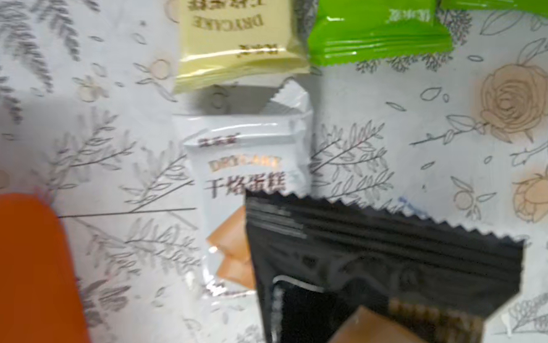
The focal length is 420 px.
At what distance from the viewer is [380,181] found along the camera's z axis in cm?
17.1

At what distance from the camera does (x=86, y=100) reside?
19.8 centimetres

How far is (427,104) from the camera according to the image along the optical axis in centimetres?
16.1

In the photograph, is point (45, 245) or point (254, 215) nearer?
point (254, 215)

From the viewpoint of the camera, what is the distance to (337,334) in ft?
0.258

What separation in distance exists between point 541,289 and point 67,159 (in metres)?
0.212

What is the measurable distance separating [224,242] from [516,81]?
0.433ft

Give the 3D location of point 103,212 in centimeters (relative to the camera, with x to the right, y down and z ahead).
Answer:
(-7.1, 1.6, 20.4)

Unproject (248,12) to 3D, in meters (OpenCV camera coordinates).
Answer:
(-0.008, -0.056, 0.159)

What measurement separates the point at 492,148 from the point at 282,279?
0.119 m

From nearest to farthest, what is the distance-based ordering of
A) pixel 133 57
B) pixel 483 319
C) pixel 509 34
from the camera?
pixel 483 319, pixel 509 34, pixel 133 57

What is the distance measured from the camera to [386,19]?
0.472ft

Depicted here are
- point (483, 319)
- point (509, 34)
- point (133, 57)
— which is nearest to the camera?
point (483, 319)

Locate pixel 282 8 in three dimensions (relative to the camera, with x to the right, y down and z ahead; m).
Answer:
(0.004, -0.057, 0.155)

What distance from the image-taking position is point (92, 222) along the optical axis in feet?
0.677

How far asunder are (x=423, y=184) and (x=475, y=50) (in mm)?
56

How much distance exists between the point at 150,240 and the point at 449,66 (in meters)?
0.147

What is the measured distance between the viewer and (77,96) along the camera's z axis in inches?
7.82

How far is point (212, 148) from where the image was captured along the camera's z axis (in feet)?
0.556

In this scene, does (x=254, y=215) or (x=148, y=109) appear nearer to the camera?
(x=254, y=215)

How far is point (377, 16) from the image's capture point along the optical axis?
0.145m

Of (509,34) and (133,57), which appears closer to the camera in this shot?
(509,34)

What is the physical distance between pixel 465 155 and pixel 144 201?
13.9 centimetres
